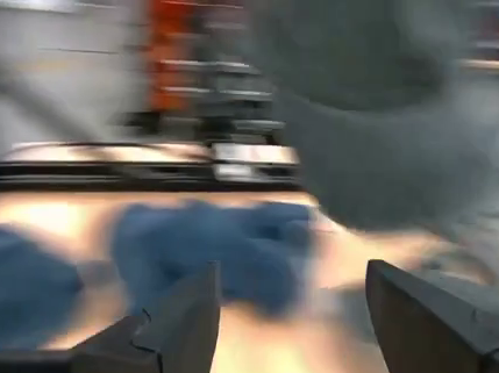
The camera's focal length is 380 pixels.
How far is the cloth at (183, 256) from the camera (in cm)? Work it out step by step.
Actual size ≈ 23.7 cm
Edges: (111, 255), (305, 260)
Apparent size = √((305 - 111)² + (260 - 255)²) = 194 px
Depth = focal length × actual size / apparent size = 380 × 23.7 / 194 = 46.4 cm
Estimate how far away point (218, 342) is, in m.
0.405
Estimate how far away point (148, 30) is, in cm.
236.8
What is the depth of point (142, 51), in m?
2.481
